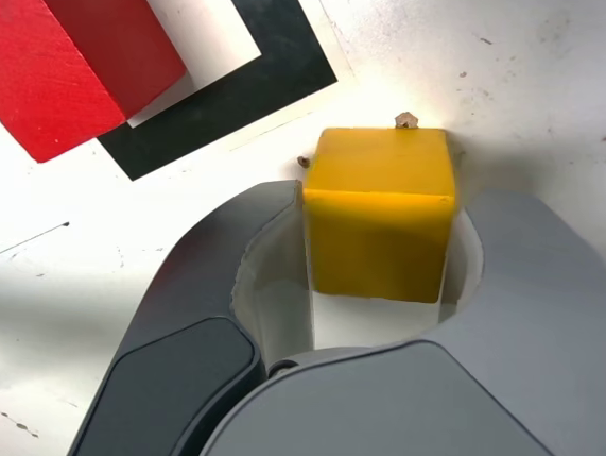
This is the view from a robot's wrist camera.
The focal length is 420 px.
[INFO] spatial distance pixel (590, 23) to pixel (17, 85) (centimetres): 15.2
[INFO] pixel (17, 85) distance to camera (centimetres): 10.7
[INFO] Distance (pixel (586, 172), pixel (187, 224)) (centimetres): 15.2
